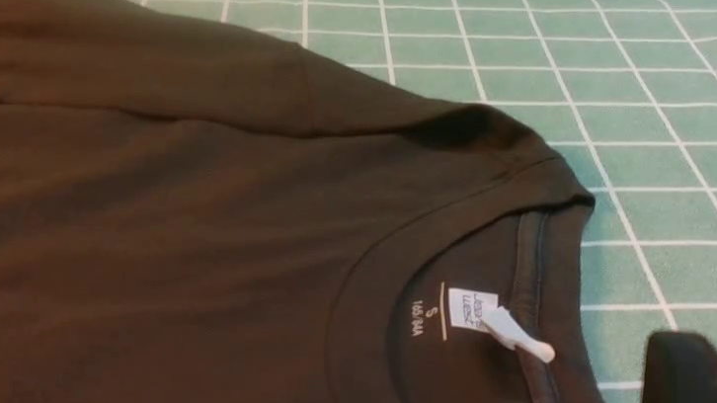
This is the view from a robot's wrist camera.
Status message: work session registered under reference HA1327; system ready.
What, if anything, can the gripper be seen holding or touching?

Nothing that can be clearly seen.

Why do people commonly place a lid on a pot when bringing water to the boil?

A lid retains heat and steam, so the water boils sooner.

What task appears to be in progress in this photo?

The task appears to involve handling or folding a garment laid out on a flat surface.

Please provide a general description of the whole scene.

A dark brown or black garment lies on a green surface marked with a grid of white lines. Its neckline faces the right side of the view, with a white label and light printed sizing text visible inside. A dark object, possibly part of the gripper, appears at the lower right edge.

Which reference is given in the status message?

The reference given in the status message is HA1327.

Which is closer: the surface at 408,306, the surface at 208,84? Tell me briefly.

The surface at 408,306 is nearer the lens.

